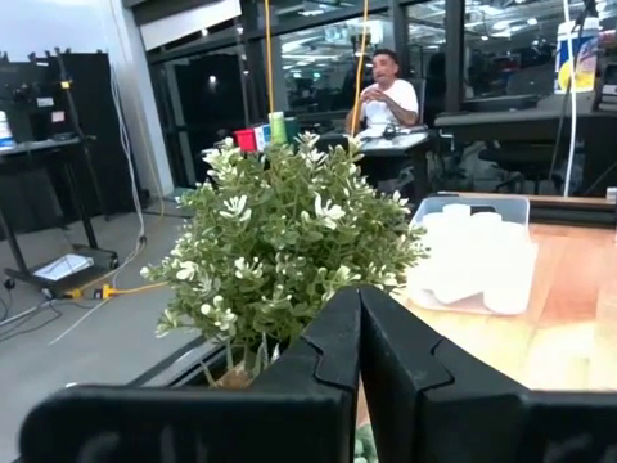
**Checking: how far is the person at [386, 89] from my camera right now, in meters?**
Around 3.120 m

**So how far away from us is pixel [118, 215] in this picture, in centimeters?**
Around 439.7 cm

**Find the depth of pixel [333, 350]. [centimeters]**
Around 7.0 cm

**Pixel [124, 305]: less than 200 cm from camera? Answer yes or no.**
No

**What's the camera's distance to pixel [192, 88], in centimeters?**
Around 441.7 cm

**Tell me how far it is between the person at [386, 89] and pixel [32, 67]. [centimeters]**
Around 270.1 cm

